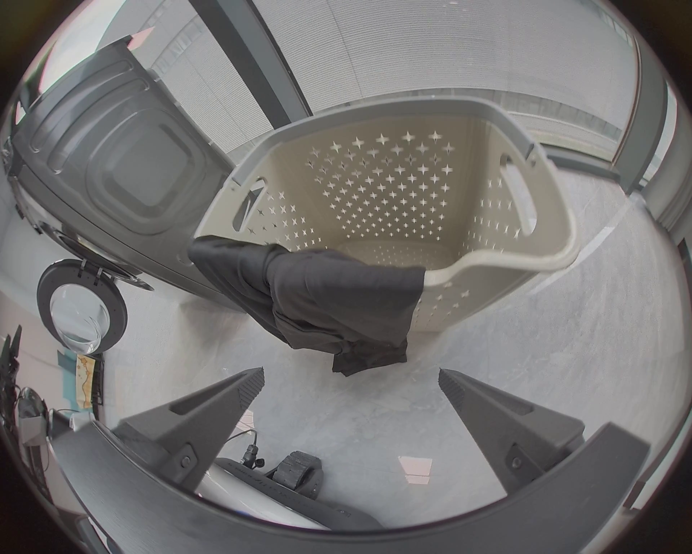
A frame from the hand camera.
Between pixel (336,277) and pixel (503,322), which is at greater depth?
pixel (503,322)
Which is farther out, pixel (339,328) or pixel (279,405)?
pixel (279,405)
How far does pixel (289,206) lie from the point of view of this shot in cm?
approx. 36.1 cm
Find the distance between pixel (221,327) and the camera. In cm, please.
approx. 59.4 cm
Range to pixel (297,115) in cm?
approx. 47.8 cm
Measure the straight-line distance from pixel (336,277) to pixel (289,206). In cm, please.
approx. 28.2 cm
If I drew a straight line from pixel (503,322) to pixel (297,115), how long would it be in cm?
approx. 82.0 cm
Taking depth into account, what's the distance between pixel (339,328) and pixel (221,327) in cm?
approx. 59.3 cm
